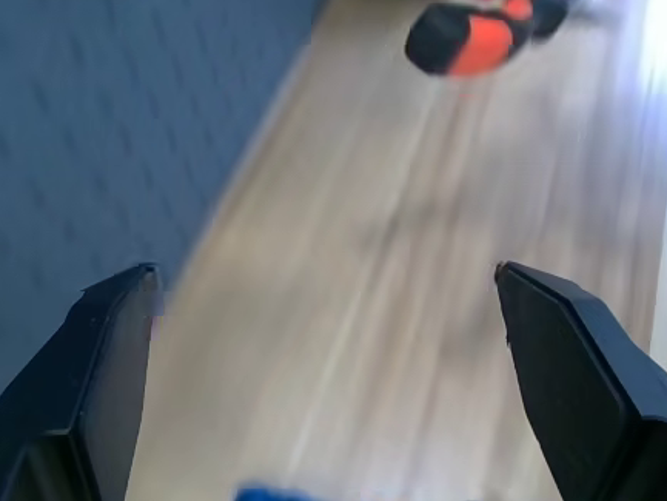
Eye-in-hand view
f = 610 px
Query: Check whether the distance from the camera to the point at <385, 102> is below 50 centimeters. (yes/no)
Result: yes
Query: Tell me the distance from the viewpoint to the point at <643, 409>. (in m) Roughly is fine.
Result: 0.08
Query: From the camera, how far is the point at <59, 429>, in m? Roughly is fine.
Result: 0.08
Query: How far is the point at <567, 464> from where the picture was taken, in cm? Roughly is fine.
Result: 10
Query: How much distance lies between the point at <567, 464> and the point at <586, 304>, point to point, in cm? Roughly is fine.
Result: 3
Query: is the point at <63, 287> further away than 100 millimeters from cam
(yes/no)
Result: yes
